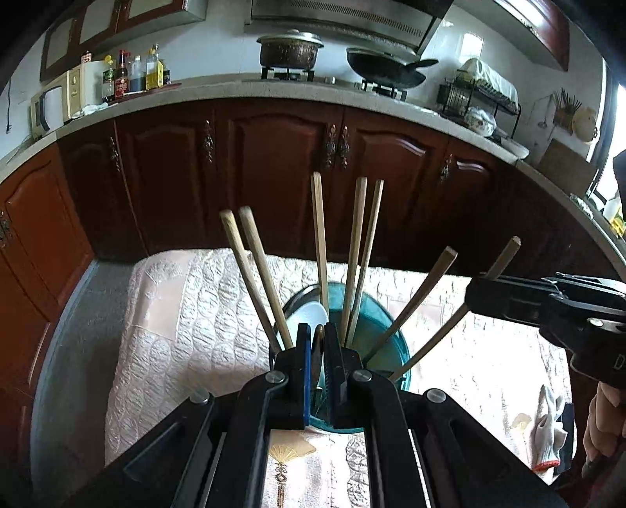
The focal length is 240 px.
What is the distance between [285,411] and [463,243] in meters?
1.22

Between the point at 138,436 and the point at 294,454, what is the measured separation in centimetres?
18.9

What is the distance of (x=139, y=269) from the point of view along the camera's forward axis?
326 millimetres

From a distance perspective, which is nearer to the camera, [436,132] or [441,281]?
[441,281]

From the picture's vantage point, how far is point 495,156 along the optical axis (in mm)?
695

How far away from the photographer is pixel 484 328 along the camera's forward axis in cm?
34.6

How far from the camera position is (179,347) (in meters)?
0.26

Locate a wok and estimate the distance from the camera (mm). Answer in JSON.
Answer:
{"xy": [385, 68], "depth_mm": 618}

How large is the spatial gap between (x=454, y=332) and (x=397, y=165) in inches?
24.82

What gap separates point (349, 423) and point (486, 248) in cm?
121.0

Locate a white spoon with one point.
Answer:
(307, 317)

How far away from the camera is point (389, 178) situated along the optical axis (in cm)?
79.2

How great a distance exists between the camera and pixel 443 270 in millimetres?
155

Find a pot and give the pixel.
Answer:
(291, 47)

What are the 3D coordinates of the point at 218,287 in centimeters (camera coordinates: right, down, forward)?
(-12.9, 2.6, 31.1)

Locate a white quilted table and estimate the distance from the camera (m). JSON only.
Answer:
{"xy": [187, 312], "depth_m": 0.284}

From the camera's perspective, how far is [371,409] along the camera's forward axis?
0.06 metres

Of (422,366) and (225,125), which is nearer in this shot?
(422,366)

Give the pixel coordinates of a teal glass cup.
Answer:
(387,324)

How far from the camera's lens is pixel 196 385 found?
0.794ft

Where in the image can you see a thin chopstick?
(319, 340)

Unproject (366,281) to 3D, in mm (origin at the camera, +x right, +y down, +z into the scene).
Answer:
(77, 19, 342)

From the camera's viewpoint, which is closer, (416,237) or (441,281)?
(441,281)
